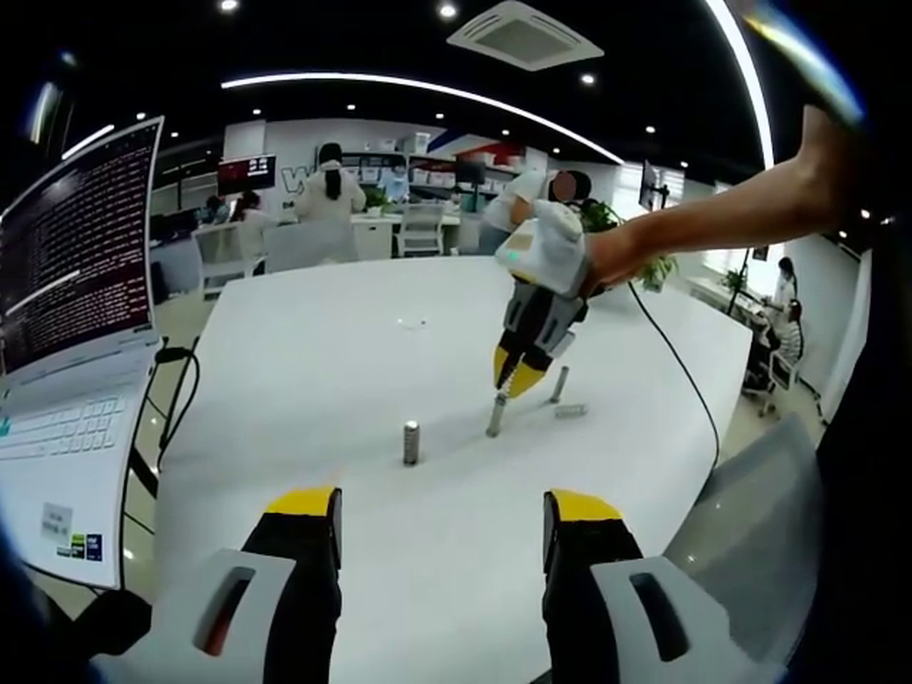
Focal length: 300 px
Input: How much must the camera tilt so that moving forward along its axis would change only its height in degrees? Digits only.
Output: 63
